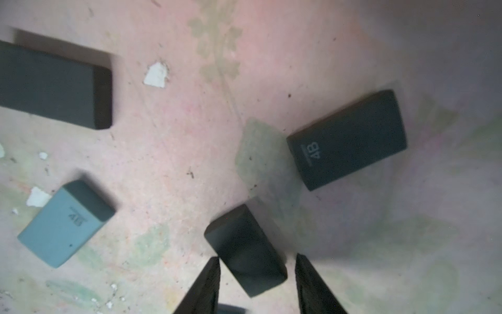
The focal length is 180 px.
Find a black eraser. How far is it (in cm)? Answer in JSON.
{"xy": [359, 135], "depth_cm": 7.4}
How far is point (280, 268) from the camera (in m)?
0.094
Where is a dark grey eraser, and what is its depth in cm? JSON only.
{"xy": [51, 86], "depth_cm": 7.2}
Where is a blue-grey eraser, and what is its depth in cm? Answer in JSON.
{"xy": [75, 213], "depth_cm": 8.8}
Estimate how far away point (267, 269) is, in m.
0.093
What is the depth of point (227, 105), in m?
0.081
